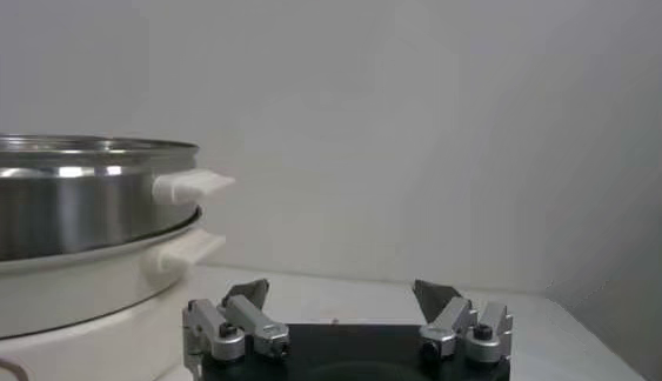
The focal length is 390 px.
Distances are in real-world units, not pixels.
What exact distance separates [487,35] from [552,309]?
41.8 cm

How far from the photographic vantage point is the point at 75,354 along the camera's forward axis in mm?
286

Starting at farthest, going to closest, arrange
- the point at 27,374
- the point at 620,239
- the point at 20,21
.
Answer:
the point at 20,21
the point at 620,239
the point at 27,374

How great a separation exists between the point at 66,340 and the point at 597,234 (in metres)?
0.688

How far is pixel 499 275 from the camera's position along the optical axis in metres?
0.628

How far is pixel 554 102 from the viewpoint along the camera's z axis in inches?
22.91

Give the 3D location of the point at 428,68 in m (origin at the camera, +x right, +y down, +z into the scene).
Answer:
(0.147, -0.184, 0.597)

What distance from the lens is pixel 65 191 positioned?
26.6 centimetres

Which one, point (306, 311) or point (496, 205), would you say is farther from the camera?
point (496, 205)

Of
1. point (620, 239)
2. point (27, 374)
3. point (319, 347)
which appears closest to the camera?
point (319, 347)

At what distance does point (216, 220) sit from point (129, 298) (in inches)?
14.11

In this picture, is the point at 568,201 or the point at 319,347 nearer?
the point at 319,347

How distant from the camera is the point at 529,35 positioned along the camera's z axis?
0.575 metres

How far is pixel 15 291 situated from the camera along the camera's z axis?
0.258 metres

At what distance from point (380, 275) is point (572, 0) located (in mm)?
495

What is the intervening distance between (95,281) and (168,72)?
457 mm

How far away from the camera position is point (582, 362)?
0.442m

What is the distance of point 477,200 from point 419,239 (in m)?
0.110

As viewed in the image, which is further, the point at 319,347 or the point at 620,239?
the point at 620,239

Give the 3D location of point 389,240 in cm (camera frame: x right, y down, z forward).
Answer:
(9.6, 8.2, 64.0)

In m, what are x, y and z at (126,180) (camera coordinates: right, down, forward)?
(-0.158, -0.008, 0.297)

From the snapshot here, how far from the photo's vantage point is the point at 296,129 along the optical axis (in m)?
0.636

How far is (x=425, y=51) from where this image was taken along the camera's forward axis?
1.950 ft
